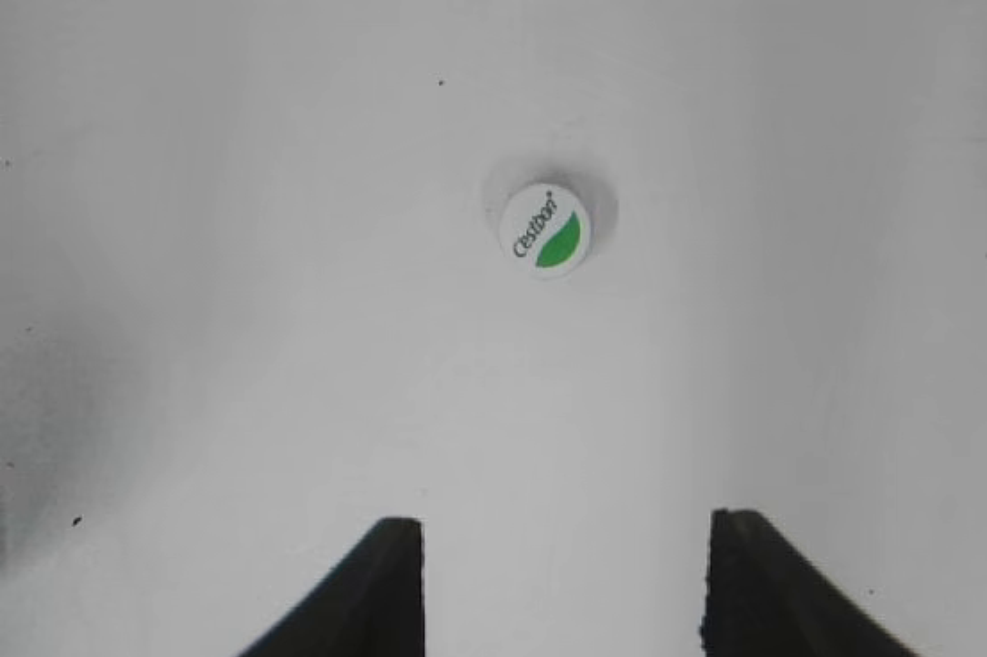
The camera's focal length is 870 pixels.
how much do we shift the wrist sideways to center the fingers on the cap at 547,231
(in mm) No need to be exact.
left 3 mm
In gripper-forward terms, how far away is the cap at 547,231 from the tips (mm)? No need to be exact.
176 mm
